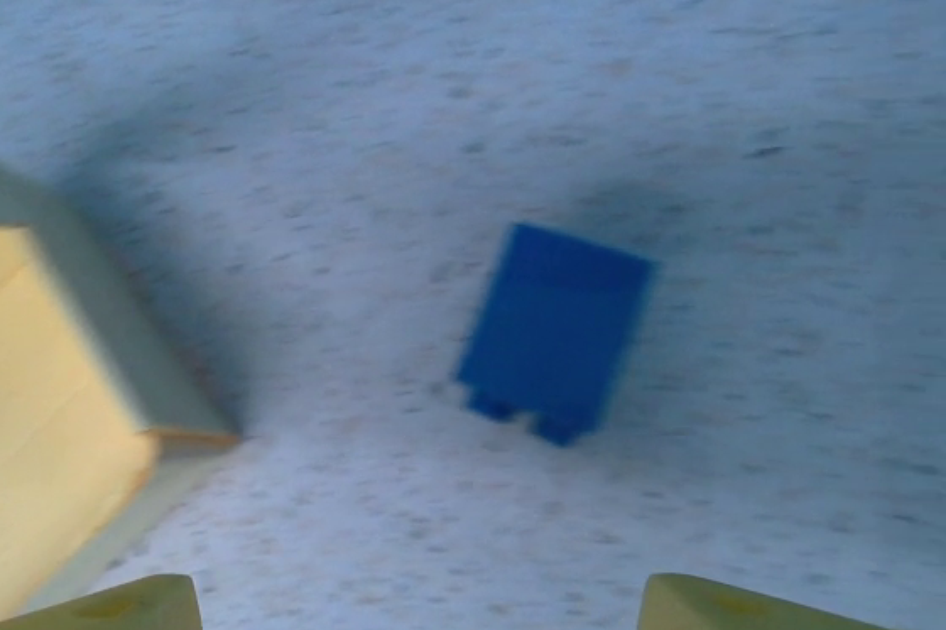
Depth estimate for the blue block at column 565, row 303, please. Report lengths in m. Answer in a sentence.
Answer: In camera coordinates, the blue block at column 565, row 303 has a depth of 0.140 metres.
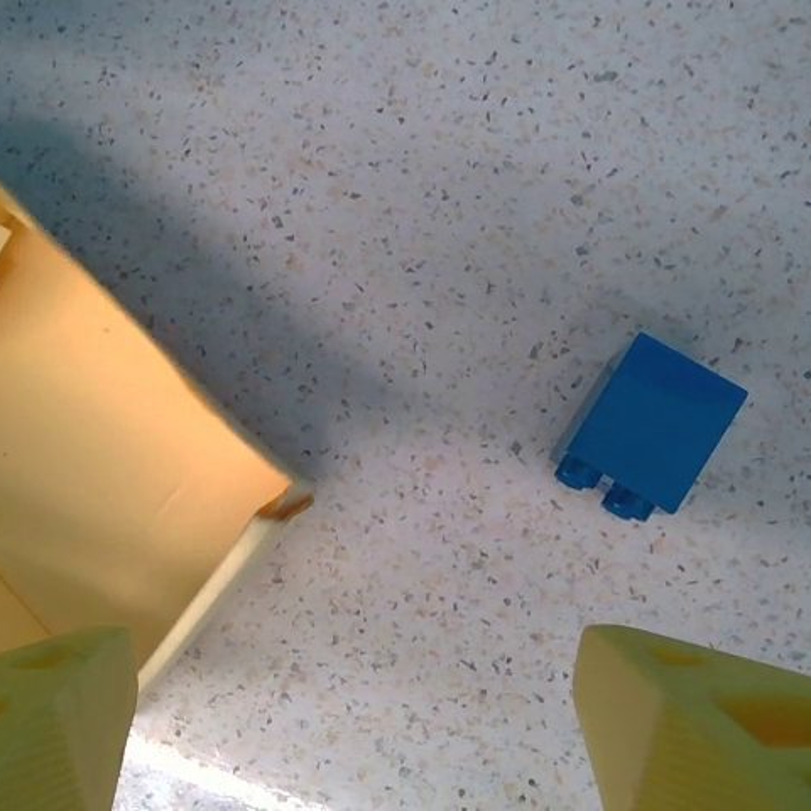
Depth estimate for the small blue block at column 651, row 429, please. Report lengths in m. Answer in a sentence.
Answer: In camera coordinates, the small blue block at column 651, row 429 has a depth of 0.173 metres.
